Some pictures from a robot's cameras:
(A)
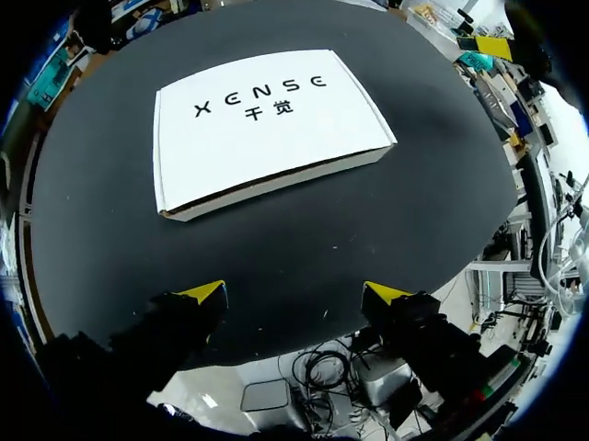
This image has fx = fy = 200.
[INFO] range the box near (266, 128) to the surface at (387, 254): 15.2 cm
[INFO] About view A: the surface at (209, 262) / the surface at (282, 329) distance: 8.4 cm
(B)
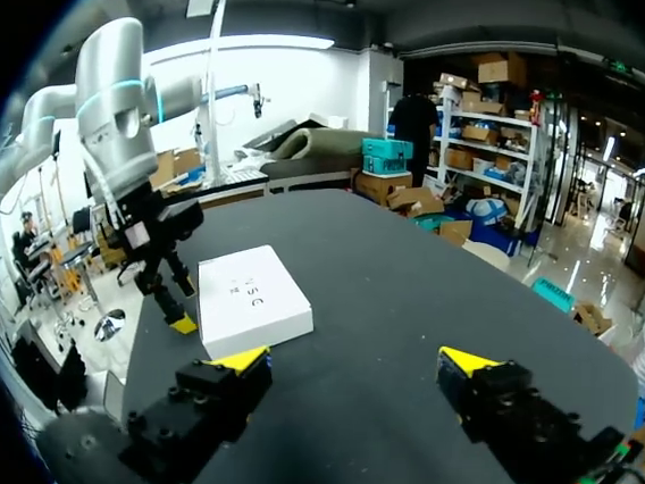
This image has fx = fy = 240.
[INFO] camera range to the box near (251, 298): 30.8 cm
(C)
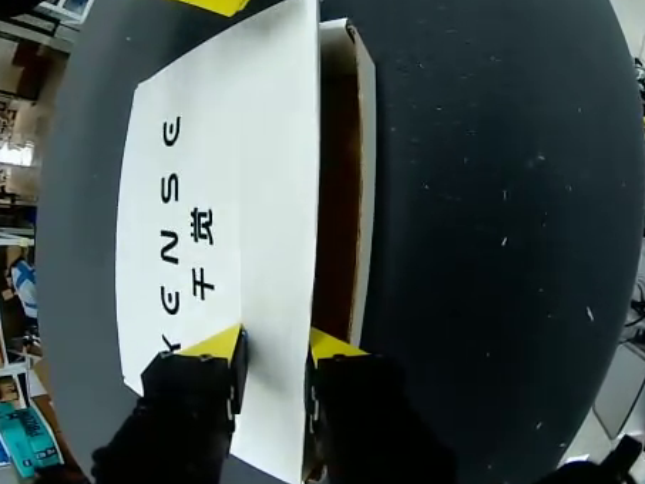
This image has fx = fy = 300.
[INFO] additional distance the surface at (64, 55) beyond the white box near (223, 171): 174.2 cm
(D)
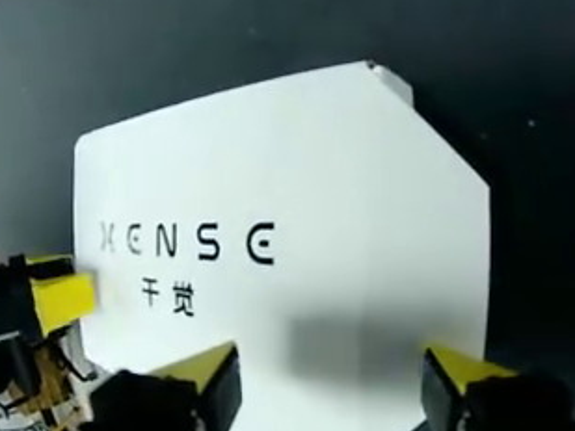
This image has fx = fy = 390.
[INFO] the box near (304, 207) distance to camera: 13.7 cm
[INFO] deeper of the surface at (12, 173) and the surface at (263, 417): the surface at (12, 173)
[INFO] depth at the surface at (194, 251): 16.7 cm
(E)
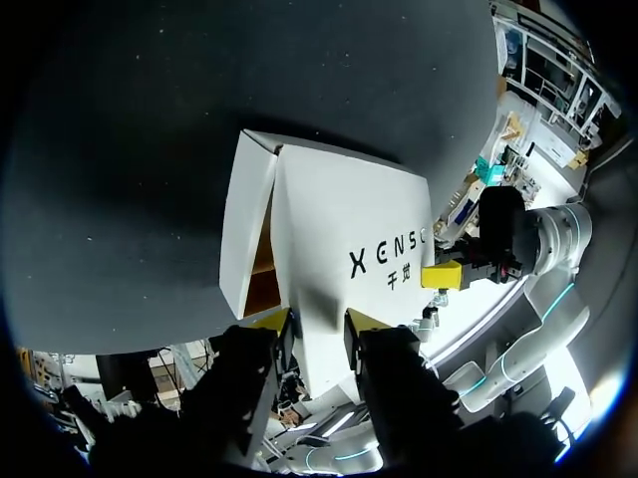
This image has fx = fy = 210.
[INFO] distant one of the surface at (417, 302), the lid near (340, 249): the surface at (417, 302)
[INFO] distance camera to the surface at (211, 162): 10.4 cm
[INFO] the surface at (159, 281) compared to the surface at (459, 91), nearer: the surface at (159, 281)
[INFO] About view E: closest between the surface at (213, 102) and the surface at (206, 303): the surface at (213, 102)
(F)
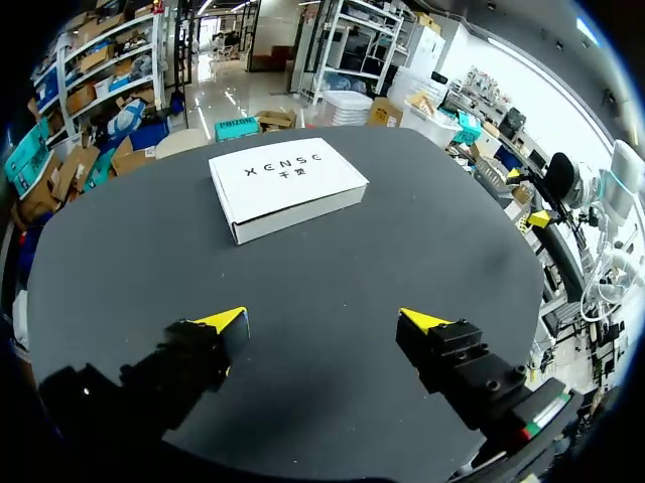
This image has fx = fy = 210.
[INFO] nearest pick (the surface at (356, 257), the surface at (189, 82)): the surface at (356, 257)
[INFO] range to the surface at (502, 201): 88.8 cm
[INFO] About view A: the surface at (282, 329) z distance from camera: 14.6 cm
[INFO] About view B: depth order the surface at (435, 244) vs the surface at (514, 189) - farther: the surface at (514, 189)
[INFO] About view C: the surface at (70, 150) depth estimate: 26.2 cm
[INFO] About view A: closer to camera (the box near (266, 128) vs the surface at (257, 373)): the box near (266, 128)
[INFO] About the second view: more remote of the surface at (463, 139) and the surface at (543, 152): the surface at (463, 139)
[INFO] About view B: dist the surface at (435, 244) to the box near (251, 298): 43.5 cm
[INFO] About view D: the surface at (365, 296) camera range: 12.7 cm
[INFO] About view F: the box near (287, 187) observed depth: 25.7 cm
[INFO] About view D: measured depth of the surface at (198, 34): 21.1 cm
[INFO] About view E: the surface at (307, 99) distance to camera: 11.2 cm
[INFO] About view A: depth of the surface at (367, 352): 72.9 cm
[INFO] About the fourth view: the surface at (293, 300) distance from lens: 14.0 cm
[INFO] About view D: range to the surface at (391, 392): 12.5 cm
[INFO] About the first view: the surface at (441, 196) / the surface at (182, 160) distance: 26.6 cm
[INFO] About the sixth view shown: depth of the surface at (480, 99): 291.6 cm
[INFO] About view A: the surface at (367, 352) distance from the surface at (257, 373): 55.0 cm
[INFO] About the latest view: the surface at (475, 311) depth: 24.6 cm
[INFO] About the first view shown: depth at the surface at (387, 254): 16.5 cm
